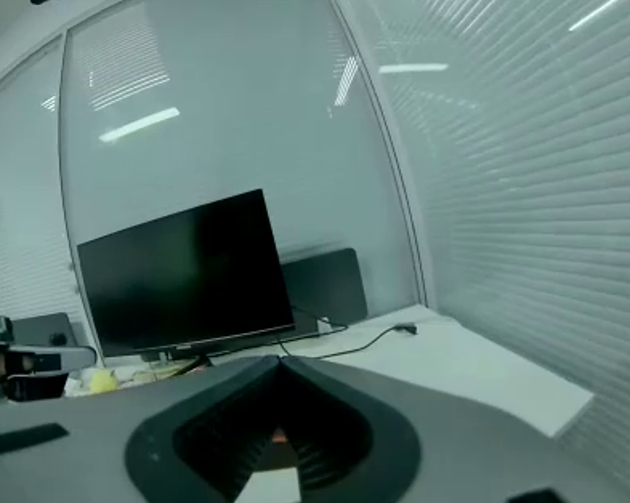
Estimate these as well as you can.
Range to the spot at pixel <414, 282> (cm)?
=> 83.9 cm.
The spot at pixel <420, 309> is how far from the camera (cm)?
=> It's 78.2 cm away.
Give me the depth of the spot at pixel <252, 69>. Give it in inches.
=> The camera is 28.1 in from the spot at pixel <252, 69>.
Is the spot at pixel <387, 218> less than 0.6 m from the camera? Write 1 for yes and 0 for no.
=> 0
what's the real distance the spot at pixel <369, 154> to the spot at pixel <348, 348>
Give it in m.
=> That's roughly 0.615 m.
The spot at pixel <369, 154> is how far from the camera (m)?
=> Approximately 0.788 m.
